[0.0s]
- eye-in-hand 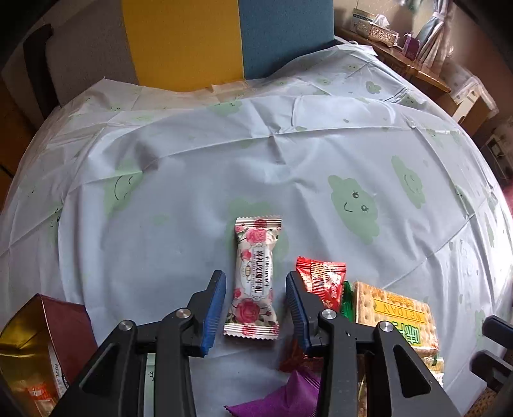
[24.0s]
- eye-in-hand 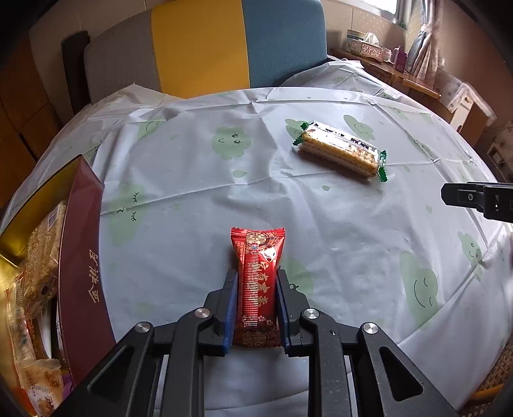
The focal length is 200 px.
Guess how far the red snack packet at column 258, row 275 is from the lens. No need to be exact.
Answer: 11 centimeters
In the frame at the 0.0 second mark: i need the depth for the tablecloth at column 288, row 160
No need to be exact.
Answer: 17 centimeters
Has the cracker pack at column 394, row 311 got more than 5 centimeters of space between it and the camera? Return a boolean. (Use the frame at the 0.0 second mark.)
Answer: True
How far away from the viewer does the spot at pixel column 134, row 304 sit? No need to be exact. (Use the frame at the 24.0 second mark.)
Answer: 11 centimeters
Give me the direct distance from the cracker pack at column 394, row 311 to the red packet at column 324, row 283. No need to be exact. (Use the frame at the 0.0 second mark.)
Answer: 6 centimeters
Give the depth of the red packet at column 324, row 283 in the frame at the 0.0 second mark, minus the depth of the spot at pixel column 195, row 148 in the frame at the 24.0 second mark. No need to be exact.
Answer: -8 centimeters
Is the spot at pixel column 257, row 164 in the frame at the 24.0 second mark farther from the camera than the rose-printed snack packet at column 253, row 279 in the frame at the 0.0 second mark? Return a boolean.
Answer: True
